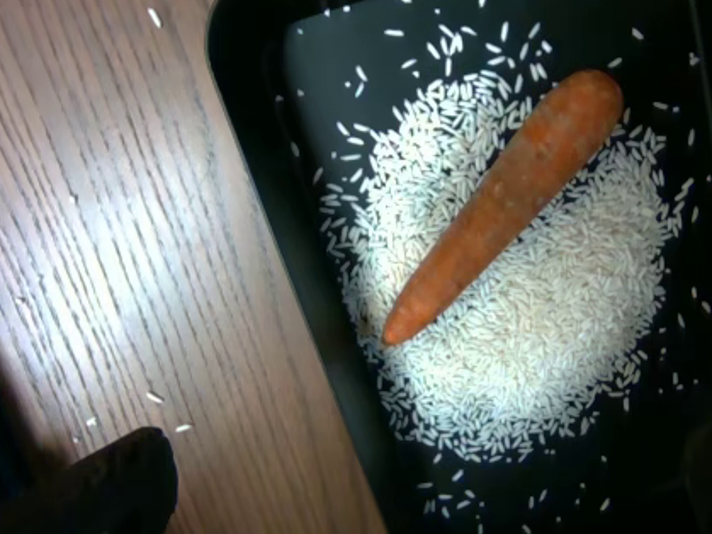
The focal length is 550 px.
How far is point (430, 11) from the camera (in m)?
0.204
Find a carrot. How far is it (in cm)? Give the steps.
Location: (568, 124)
Edges: (382, 336), (610, 79)
Span in pixels = sqrt((610 - 382)^2 + (336 - 79)^2) = 344 px
Real span ≈ 12.8 cm
Distance = focal length * real span / span in pixels = 550 * 12.8 / 344 = 20.5 cm
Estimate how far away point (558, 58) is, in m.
0.213
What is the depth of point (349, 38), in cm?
20.4
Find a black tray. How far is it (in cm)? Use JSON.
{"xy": [707, 2], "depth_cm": 20.8}
